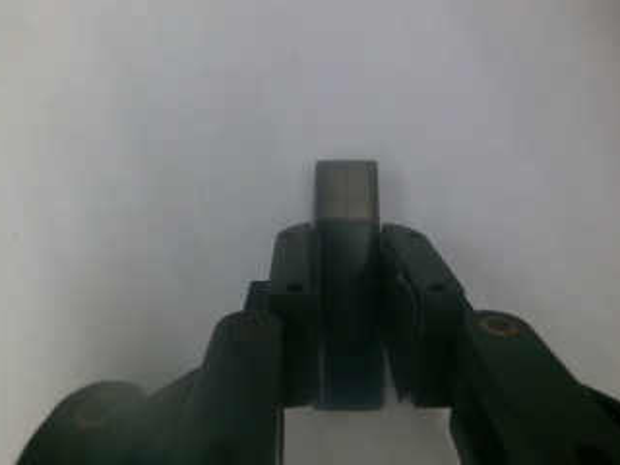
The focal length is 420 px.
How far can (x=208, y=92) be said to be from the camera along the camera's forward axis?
0.403ft

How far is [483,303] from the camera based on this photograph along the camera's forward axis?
112 mm

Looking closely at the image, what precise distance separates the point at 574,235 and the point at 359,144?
0.205 ft

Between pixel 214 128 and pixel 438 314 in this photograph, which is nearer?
pixel 438 314

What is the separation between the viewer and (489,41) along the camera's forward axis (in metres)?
0.118

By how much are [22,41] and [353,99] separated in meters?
0.103

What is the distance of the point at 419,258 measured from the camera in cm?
7.9

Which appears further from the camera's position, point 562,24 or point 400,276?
point 562,24

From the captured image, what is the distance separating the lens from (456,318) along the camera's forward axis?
0.223 feet

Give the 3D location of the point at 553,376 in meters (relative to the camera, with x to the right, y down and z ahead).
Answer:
(0.032, 0.019, 0.055)

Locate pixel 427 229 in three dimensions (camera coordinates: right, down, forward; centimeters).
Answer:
(3.2, -0.1, 11.5)

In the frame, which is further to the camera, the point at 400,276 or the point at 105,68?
the point at 105,68

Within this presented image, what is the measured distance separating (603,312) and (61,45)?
17.2cm

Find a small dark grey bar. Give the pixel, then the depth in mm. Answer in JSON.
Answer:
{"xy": [345, 194], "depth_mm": 90}

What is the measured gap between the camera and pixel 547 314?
0.364ft

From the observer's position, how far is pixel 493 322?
6.7cm

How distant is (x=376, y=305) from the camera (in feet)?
0.286
